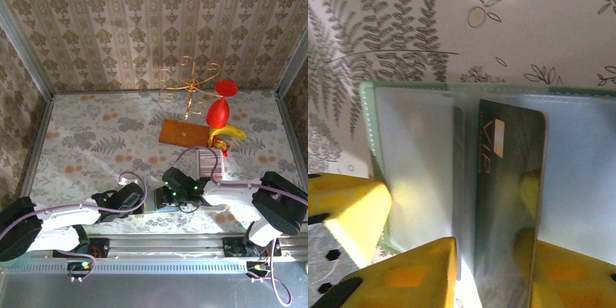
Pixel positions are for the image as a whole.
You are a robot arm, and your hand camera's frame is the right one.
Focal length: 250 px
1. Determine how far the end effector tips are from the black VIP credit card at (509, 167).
roughly 3.7 cm
